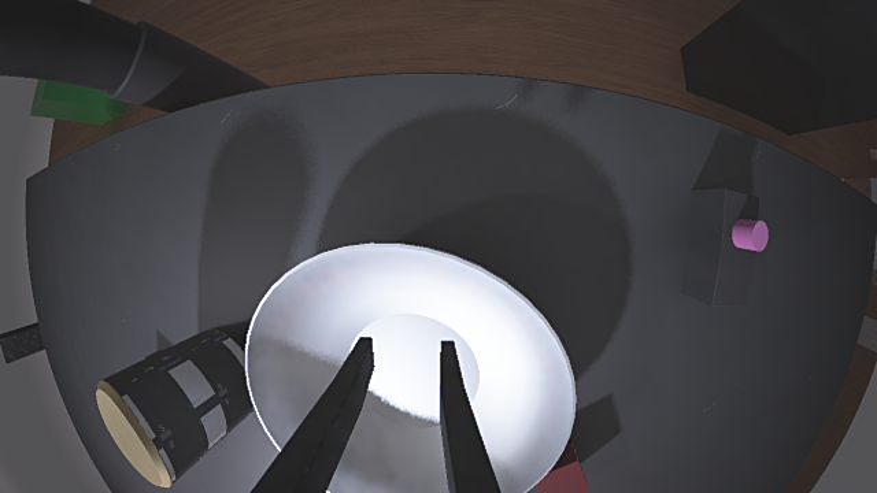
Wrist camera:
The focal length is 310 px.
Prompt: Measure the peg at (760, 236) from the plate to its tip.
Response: about 0.6 inches

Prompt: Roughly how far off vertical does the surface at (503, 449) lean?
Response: about 48°

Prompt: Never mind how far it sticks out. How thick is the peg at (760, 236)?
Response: about 0.6 inches

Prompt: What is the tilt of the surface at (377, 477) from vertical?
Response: about 40°

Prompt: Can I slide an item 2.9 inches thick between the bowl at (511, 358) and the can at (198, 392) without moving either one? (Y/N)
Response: N

